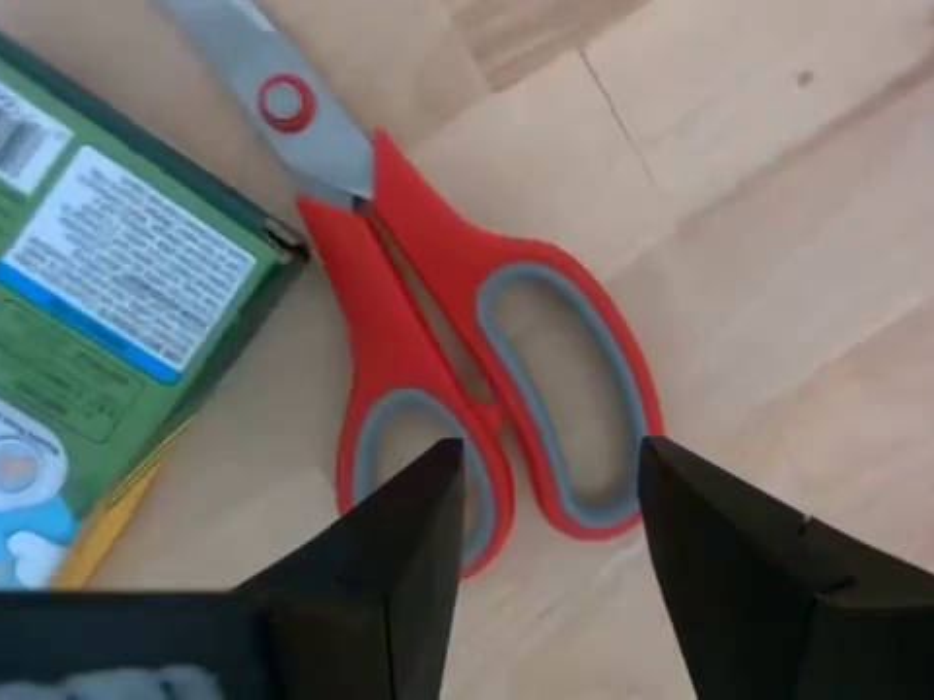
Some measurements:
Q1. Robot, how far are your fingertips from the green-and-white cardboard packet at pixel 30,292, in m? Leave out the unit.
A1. 0.091

